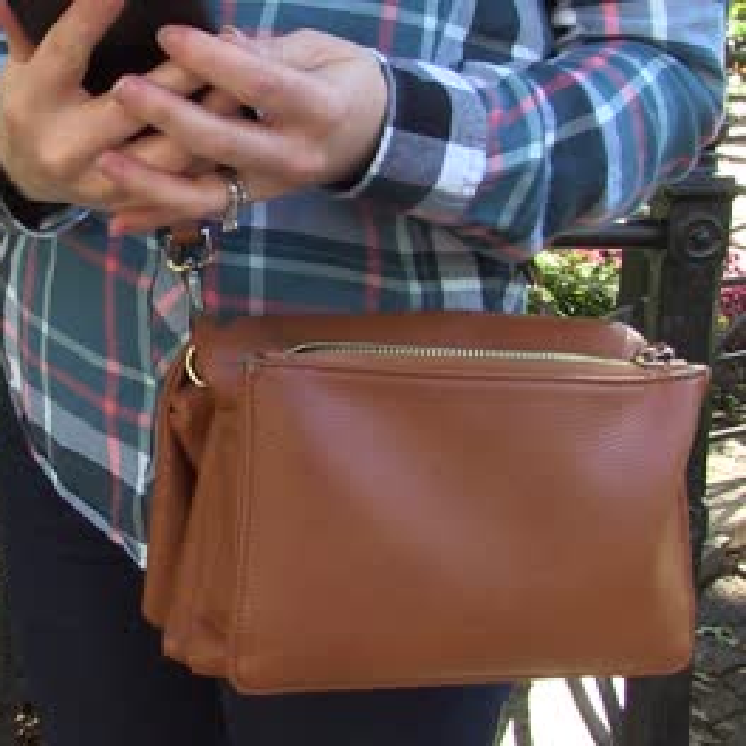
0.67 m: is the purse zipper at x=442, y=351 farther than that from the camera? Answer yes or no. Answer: Yes.
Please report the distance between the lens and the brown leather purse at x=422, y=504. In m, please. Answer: Somewhere near 1.158 m.
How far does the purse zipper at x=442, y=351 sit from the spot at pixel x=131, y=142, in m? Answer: Close to 0.191 m.
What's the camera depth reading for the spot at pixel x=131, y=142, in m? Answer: 1.124 m.
